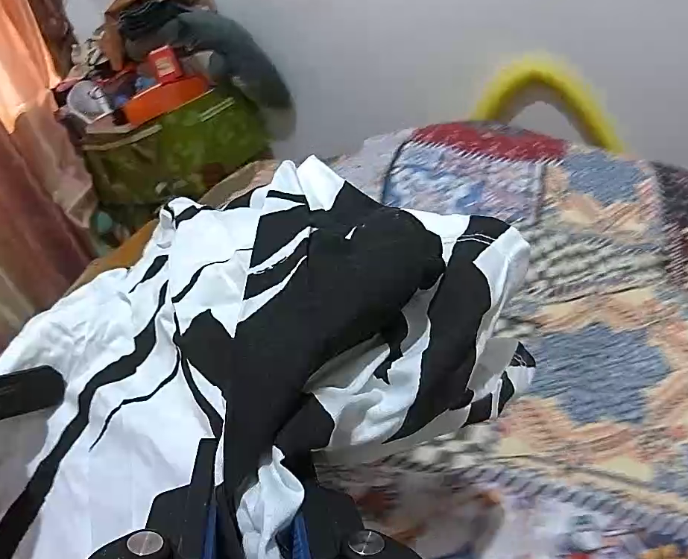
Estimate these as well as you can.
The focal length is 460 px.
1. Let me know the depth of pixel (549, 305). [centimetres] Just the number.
43.2
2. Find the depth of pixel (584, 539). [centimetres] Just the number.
20.2
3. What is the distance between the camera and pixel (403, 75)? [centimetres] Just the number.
137.6
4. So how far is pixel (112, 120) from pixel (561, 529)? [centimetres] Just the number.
164.7
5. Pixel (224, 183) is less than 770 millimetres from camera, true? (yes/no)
no
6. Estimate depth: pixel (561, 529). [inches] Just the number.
8.3
